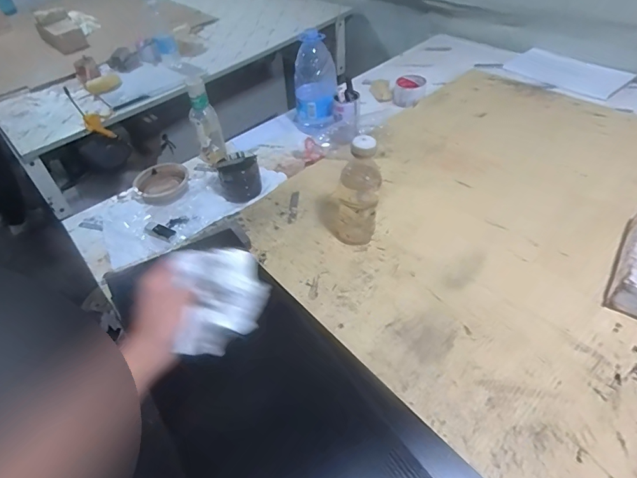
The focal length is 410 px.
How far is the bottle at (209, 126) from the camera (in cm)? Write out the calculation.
Edge pixels: (190, 77), (217, 162)
Physical size across the line of sight ≈ 21.5 cm
Apparent size = √((217 − 190)² + (162 − 77)²) = 89 px
Distance from the camera = focal length × physical size ÷ apparent size = 410 × 21.5 ÷ 89 = 99.0 cm
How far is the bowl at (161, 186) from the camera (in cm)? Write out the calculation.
Edge pixels: (133, 183), (188, 183)
Physical size across the line of sight ≈ 12.9 cm
Apparent size = 188 − 133 = 55 px
Distance from the camera = focal length × physical size ÷ apparent size = 410 × 12.9 ÷ 55 = 96.2 cm
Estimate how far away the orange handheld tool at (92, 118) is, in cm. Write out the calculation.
Edge pixels: (63, 87), (114, 138)
Physical size across the line of sight ≈ 21.2 cm
Apparent size = √((114 − 63)² + (138 − 87)²) = 72 px
Distance from the camera = focal length × physical size ÷ apparent size = 410 × 21.2 ÷ 72 = 120.7 cm
